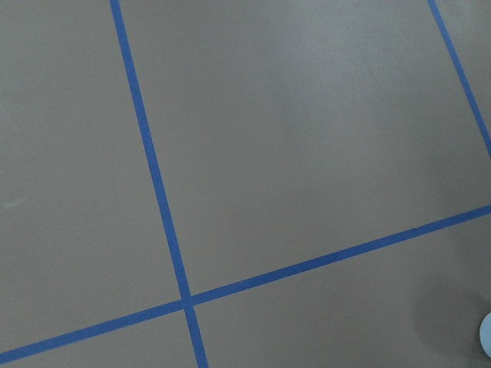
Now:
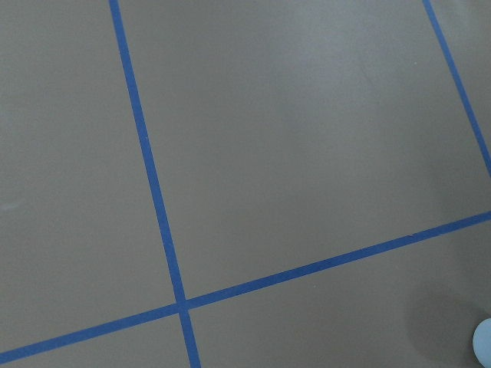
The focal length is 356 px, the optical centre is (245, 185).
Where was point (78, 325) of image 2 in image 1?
[83, 322]
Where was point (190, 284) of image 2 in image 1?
[195, 280]
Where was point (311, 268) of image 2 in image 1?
[316, 263]
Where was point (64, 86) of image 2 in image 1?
[64, 82]
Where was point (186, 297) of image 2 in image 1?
[191, 293]
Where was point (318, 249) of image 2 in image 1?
[323, 243]
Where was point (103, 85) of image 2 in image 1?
[104, 81]
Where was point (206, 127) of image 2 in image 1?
[209, 122]
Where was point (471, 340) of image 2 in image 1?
[478, 332]
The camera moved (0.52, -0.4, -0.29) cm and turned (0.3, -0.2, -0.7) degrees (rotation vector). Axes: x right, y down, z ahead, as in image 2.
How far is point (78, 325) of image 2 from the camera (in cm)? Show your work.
In image 1: (83, 322)
Lens distortion: small
Corrected for the turn = (83, 322) rotated by (-0.3, 0.2, 0.7) degrees = (83, 322)
Disparity in x = 83 − 78 = 5 px, too small to triangulate
Estimated depth ≈ 35.4 cm
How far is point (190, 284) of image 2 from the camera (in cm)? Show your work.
In image 1: (195, 280)
Lens distortion: small
Corrected for the turn = (195, 280) rotated by (-0.3, 0.2, 0.7) degrees = (195, 281)
Disparity in x = 195 − 190 = 5 px, too small to triangulate
Estimated depth ≈ 37.5 cm
